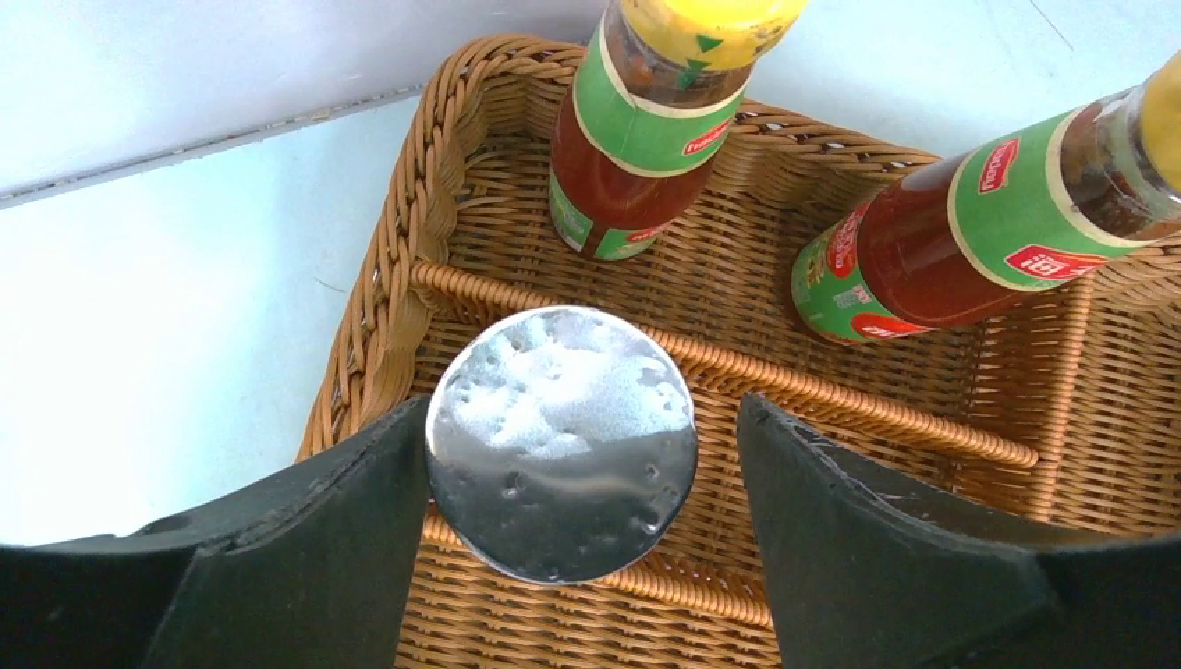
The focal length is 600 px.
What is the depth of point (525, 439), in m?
0.12
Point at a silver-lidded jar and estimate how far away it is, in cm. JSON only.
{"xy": [559, 417], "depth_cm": 12.3}
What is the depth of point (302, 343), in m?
0.28
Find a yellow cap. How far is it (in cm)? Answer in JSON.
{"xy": [706, 34], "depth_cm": 9.7}
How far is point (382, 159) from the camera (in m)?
0.29
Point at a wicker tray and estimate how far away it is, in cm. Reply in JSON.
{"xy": [1018, 407], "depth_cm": 25.0}
